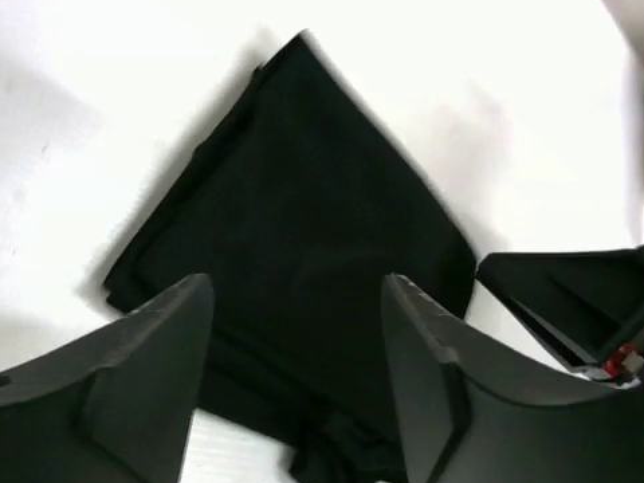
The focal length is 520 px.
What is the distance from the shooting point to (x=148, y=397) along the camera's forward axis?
97mm

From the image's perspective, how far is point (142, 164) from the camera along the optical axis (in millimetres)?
226

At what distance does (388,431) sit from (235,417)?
0.093 metres

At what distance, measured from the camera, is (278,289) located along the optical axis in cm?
25.7

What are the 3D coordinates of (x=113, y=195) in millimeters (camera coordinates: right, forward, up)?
(-88, 216, 19)

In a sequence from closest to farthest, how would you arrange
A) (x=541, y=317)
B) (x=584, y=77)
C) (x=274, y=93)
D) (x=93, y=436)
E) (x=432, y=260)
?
(x=93, y=436), (x=274, y=93), (x=541, y=317), (x=432, y=260), (x=584, y=77)

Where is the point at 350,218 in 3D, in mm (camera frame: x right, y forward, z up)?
(16, 295, 13)

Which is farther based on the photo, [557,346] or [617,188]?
[617,188]

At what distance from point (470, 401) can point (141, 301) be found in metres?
0.174

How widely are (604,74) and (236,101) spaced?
1.756 feet

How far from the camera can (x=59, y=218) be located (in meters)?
0.201

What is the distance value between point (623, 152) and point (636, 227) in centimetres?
9.3

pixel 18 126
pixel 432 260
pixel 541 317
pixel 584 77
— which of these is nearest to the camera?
pixel 18 126

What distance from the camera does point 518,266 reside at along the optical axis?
0.981 feet

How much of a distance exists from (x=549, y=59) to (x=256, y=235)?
40.5 cm

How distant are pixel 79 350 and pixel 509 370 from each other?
0.233 feet

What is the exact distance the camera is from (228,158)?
237 mm

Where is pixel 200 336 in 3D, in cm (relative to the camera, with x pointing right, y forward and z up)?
(-3.3, 14.1, -2.5)

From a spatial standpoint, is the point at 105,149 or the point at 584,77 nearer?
the point at 105,149

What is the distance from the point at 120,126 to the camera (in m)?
0.220

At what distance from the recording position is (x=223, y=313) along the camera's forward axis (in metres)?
0.233

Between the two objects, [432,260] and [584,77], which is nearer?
[432,260]

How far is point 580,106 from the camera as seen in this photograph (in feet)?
1.820
